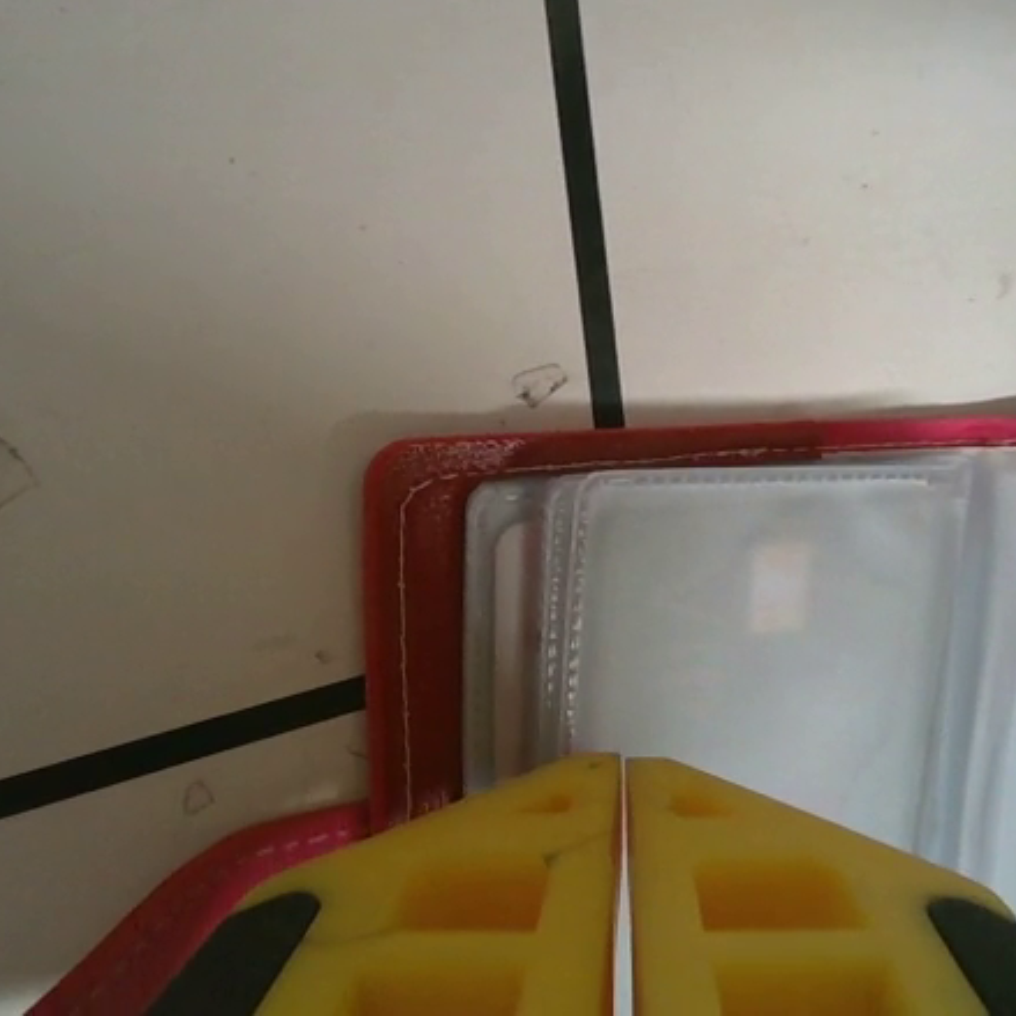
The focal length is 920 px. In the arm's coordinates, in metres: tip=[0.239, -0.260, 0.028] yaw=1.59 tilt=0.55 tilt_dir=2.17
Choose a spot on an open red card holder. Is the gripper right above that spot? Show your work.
Open red card holder: at (403, 602)
Going straight down, the gripper lands at: (570, 744)
Error right in the picture ≈ -0.018 m
Error up in the picture ≈ 0.019 m
Picture right, in the arm's axes = (cos(yaw), sin(yaw)) = (cos(1.59), sin(1.59)) = (-0.019, 1.000)
Picture up, in the arm's axes = (-sin(yaw), cos(yaw)) = (-1.000, -0.019)
Move = error right * picture right + error up * picture up = -0.018 * (-0.019, 1.000) + 0.019 * (-1.000, -0.019) = (-0.019, -0.018) m
Goal = tip + move = (0.239, -0.260) + (-0.019, -0.018) = (0.220, -0.278) m
Distance to move = sqrt((-0.019)^2 + (-0.018)^2) = 0.026 m
Lined up (within 0.02 m)? 0.026 >= 0.02, so no
